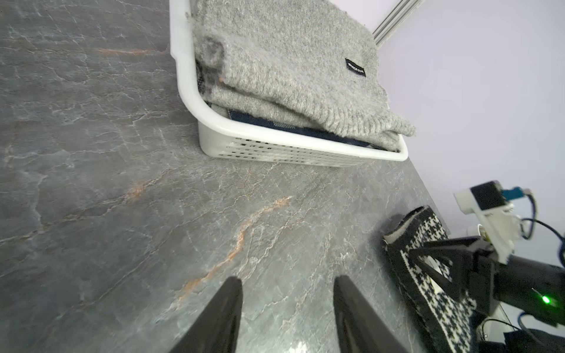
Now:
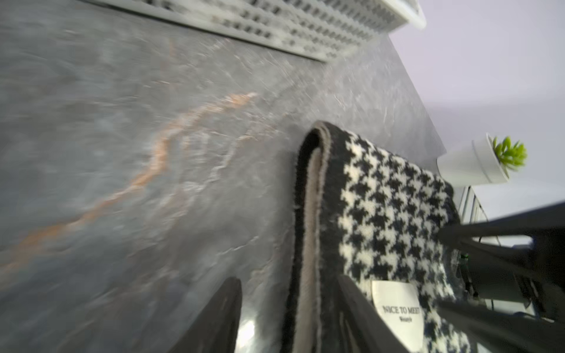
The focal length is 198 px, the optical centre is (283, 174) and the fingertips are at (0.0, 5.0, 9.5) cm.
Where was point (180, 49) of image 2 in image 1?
[253, 173]
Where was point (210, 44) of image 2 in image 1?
[268, 167]
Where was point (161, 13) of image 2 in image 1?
[247, 158]
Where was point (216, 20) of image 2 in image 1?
[275, 159]
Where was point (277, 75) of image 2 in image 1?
[306, 181]
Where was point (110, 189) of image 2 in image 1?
[218, 260]
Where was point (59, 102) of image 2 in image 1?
[202, 213]
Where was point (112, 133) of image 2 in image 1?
[221, 228]
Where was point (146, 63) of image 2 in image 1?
[237, 185]
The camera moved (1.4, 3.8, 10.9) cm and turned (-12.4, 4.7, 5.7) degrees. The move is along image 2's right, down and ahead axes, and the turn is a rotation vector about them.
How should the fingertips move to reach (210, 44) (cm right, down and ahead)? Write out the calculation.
Same point in image 1: (268, 167)
Lens distortion: small, but non-square pixels can throw off triangulation
Depth ≈ 17.3 cm
Right of the camera ≈ -6.4 cm
Down from the camera ≈ -10.6 cm
Offset = (right, down, depth) − fingertips = (-6.4, -10.6, 17.3) − (0.0, 5.0, 9.5) = (-6.4, -15.6, 7.8) cm
Would the fingertips close on that exact spot? no
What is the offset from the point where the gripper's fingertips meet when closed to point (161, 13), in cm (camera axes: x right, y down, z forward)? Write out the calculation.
Same point in image 1: (247, 158)
Lens distortion: small
With the camera's turn undone = (247, 158) rotated by (12.4, -4.7, -5.7) degrees = (224, 117)
Shift in y = 117 − 13 = 104 px
Pixels from centre = 117 − 174 = -57 px
Depth = (focal length × move down − pixels from centre × move ahead) ÷ shift = (198 × 3.8 − (-57) × 10.9) ÷ 104 = (752.4 − (-621.3)) ÷ 104 = 1373.7 ÷ 104 = 13.2 cm
Right of the camera ≈ -8.1 cm
Down from the camera ≈ -10.1 cm
Offset = (right, down, depth) − fingertips = (-8.1, -10.1, 13.2) − (0.0, 5.0, 9.5) = (-8.1, -15.1, 3.7) cm
Would the fingertips close on that exact spot? no
